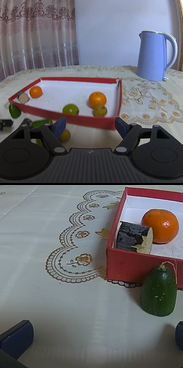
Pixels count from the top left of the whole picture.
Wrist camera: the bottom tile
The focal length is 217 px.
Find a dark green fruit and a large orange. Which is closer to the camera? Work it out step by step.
Dark green fruit: at (159, 293), depth: about 15.5 cm
Large orange: at (160, 226), depth: about 22.9 cm
Depths: 15.5 < 22.9
Closer to the camera: dark green fruit
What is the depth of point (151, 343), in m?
0.14
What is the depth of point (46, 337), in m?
0.15
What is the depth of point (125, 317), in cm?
16.5
